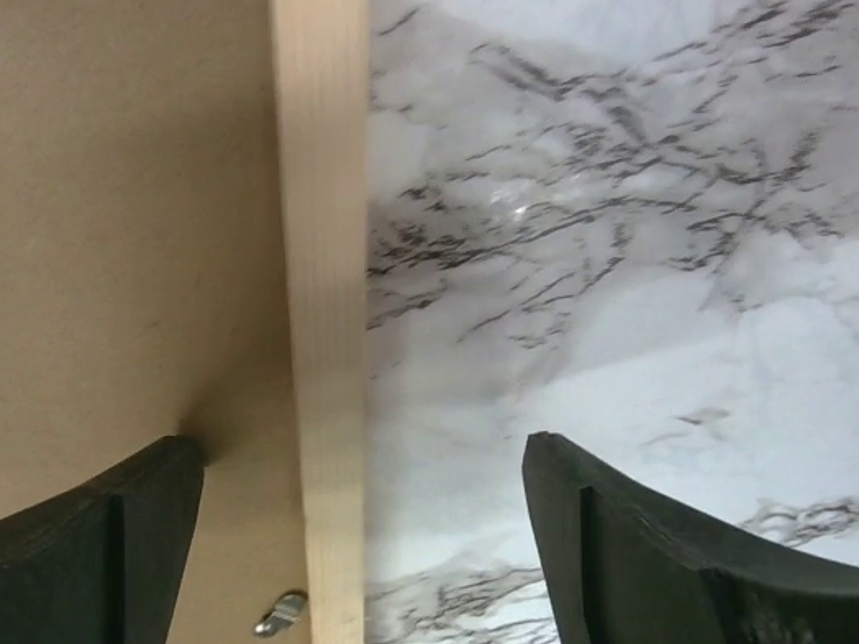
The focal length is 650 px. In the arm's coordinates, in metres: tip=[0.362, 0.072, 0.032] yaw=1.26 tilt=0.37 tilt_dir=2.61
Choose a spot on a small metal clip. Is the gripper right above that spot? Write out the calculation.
Small metal clip: at (287, 612)
Going straight down, the gripper lands at: (358, 418)
Error right in the image ≈ -0.023 m
Error up in the image ≈ -0.068 m
Image right, in the arm's axes = (cos(yaw), sin(yaw)) = (cos(1.26), sin(1.26)) = (0.306, 0.952)
Image up, in the arm's axes = (-sin(yaw), cos(yaw)) = (-0.952, 0.306)
Move = error right · image right + error up · image up = -0.023 · (0.306, 0.952) + (-0.068) · (-0.952, 0.306) = (0.058, -0.043) m
New position = tip + move = (0.362, 0.072) + (0.058, -0.043) = (0.420, 0.029) m
Distance to move = √(0.058² + (-0.043)²) = 0.072 m
Lined up (within 0.02 m)? 0.072 ≥ 0.02, so no
